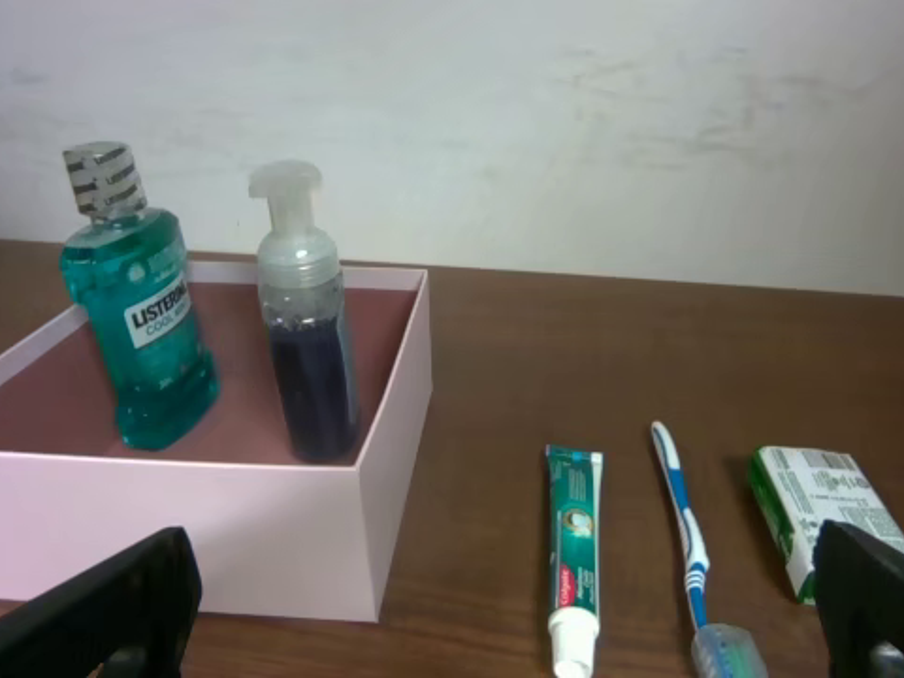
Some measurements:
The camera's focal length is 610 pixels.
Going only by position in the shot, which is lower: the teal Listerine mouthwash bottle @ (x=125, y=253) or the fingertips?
the fingertips

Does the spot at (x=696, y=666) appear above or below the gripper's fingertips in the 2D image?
below

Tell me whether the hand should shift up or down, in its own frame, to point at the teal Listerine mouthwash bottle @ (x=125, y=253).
down

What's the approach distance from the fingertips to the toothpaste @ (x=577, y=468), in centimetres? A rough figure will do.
22

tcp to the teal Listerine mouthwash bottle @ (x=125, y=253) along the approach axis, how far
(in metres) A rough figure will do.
0.24

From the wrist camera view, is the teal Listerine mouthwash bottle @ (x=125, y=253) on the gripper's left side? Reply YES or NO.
YES

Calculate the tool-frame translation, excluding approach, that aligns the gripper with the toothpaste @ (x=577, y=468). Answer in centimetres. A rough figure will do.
right: 5, down: 14

